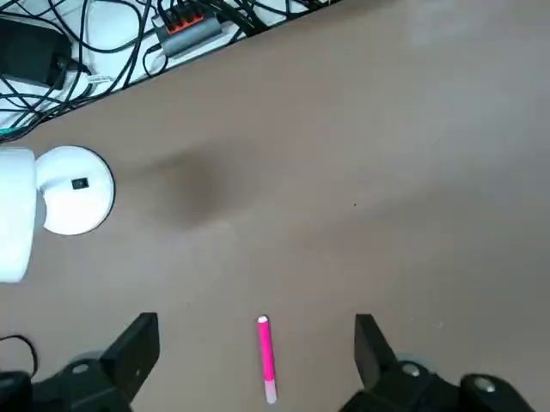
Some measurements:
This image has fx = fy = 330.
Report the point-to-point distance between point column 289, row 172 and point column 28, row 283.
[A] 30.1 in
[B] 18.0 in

[B]

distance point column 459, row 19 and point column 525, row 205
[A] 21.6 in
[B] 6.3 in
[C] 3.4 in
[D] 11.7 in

[D]

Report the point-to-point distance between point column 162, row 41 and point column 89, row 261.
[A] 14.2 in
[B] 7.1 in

[A]

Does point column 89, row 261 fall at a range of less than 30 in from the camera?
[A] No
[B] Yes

[B]

